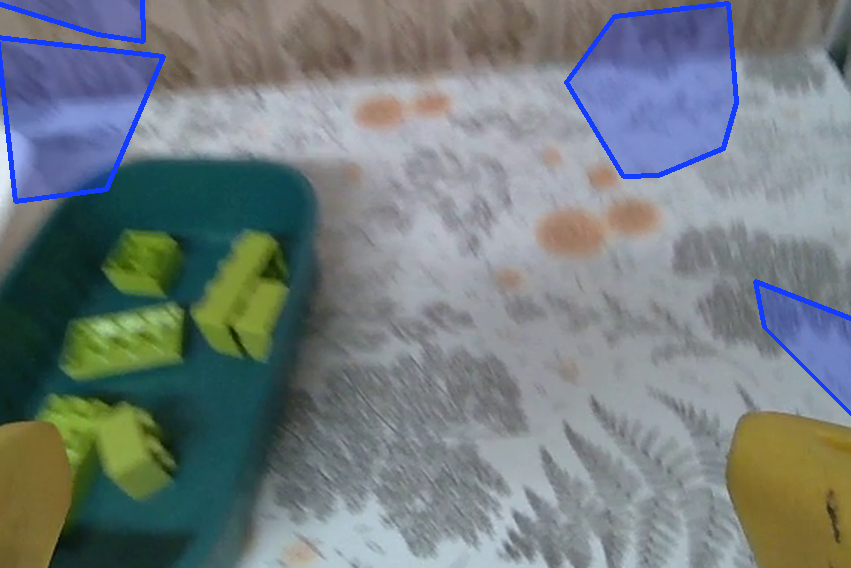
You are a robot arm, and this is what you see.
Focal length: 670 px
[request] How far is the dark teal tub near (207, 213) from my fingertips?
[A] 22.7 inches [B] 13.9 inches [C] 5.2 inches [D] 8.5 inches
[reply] [B]
